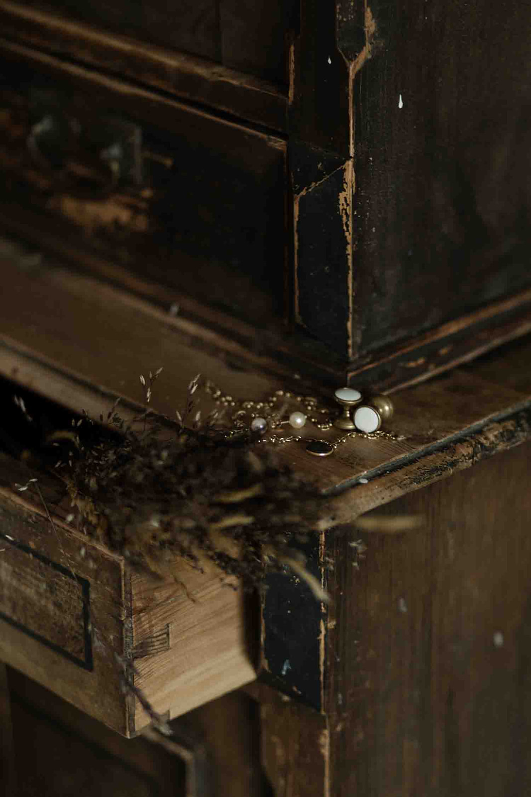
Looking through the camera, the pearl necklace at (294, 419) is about 1.53 m away.
